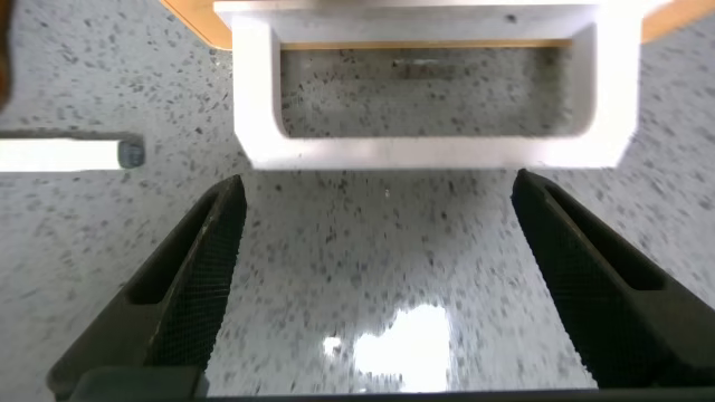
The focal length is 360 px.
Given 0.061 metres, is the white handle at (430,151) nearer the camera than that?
no
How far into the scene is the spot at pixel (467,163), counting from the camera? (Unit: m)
around 0.132 metres
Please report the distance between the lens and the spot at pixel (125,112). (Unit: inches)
around 6.9 inches
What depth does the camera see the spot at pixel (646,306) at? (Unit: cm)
around 6.8 centimetres
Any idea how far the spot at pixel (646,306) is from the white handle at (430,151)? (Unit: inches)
around 3.1 inches
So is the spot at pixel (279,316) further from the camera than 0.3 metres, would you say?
no
